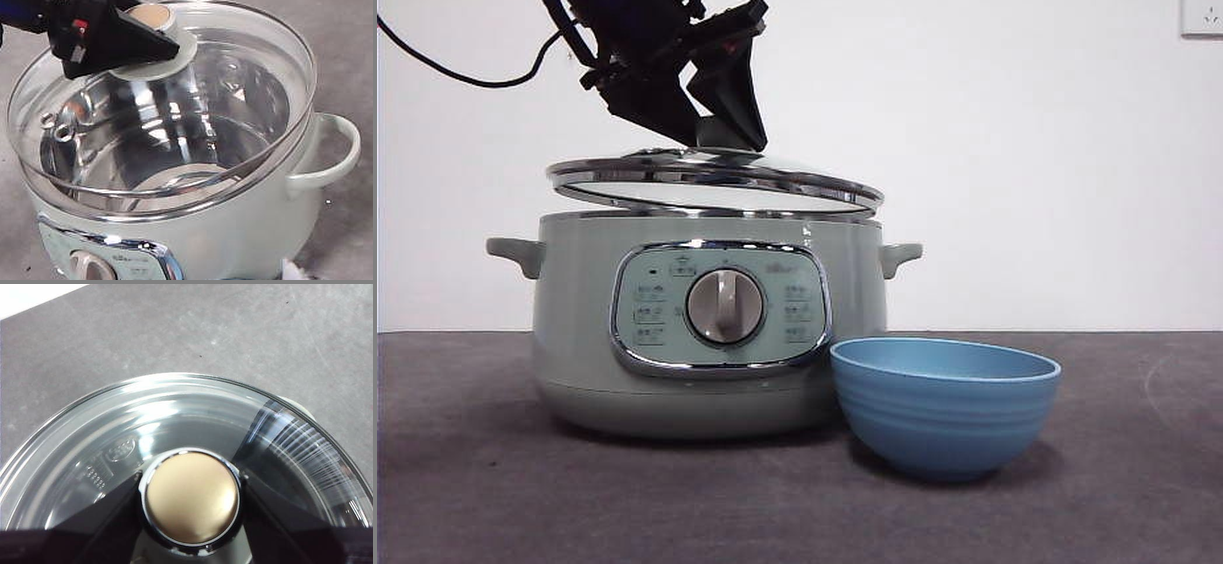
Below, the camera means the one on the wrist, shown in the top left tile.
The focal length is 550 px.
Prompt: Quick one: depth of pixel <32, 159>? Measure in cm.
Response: I'd estimate 41.9 centimeters.

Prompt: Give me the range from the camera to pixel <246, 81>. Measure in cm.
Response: About 47.4 centimeters from the camera.

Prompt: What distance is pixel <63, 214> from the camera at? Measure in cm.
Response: I'd say 37.6 centimeters.

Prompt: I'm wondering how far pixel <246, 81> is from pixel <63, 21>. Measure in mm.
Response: 168 millimeters or so.

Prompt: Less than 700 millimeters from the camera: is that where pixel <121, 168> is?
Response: Yes

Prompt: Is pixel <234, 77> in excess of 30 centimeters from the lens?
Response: Yes

